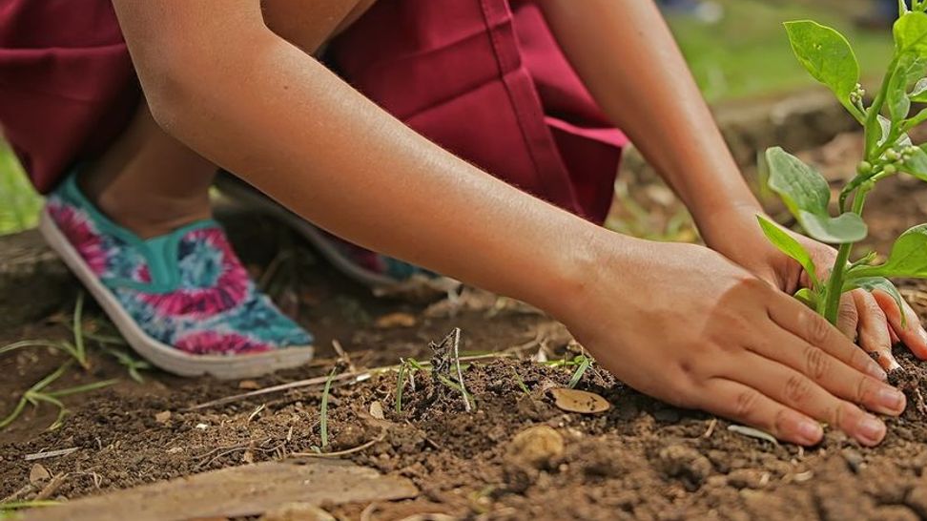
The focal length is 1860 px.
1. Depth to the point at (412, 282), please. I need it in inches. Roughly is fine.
49 inches
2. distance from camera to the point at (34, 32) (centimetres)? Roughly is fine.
109 centimetres
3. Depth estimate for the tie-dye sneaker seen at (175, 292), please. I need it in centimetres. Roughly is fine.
115 centimetres
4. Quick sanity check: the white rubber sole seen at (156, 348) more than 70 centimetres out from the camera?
yes
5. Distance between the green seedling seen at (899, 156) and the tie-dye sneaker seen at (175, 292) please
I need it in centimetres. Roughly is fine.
50 centimetres
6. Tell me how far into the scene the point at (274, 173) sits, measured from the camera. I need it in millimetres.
884 millimetres
